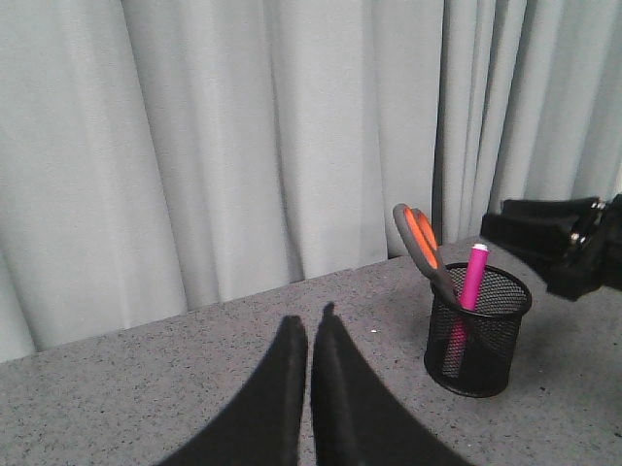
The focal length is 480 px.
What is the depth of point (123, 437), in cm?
41.1
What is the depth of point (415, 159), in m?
0.67
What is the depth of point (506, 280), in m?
0.46
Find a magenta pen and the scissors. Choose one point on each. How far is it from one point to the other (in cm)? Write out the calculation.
Magenta pen: at (476, 267), depth ≈ 41.3 cm
Scissors: at (411, 220), depth ≈ 42.2 cm
Gap across the image ≈ 6.7 cm
Depth gap = 42.2 - 41.3 = 0.9 cm
Straight-line distance = sqrt(gap across the image^2 + depth gap^2) = sqrt(6.7^2 + 0.9^2) = 6.8 cm
